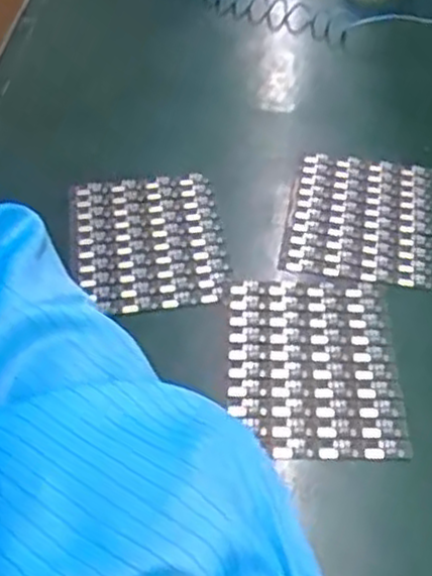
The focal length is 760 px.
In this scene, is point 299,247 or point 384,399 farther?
point 299,247

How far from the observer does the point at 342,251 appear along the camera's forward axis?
40.4cm

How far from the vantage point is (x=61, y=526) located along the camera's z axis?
223 millimetres

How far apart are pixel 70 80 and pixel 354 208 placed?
264 millimetres

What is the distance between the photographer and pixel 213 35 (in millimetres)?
570

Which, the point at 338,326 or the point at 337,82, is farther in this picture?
the point at 337,82

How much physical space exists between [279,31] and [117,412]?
40.5cm

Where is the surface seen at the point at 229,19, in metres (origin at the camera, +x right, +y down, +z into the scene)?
(0.010, -0.207, 0.571)

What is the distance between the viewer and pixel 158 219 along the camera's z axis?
42.2 cm

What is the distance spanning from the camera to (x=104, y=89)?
1.837ft

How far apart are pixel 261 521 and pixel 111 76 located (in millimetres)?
424

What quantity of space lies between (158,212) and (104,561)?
24.8 centimetres

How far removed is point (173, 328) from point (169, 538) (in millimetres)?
175

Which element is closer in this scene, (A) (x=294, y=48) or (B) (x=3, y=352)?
(B) (x=3, y=352)

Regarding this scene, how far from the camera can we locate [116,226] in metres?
0.420

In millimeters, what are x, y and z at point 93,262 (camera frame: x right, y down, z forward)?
(-64, -14, 404)

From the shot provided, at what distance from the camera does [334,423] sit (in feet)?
1.111

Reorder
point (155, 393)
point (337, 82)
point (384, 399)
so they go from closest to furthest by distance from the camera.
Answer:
point (155, 393), point (384, 399), point (337, 82)

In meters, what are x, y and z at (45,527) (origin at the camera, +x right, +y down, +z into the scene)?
(-0.048, 0.067, 0.224)

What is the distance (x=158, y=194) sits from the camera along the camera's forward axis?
43.5cm

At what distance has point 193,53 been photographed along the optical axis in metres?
0.568

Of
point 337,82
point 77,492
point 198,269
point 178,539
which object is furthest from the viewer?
point 337,82

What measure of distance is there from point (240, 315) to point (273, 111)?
205 millimetres
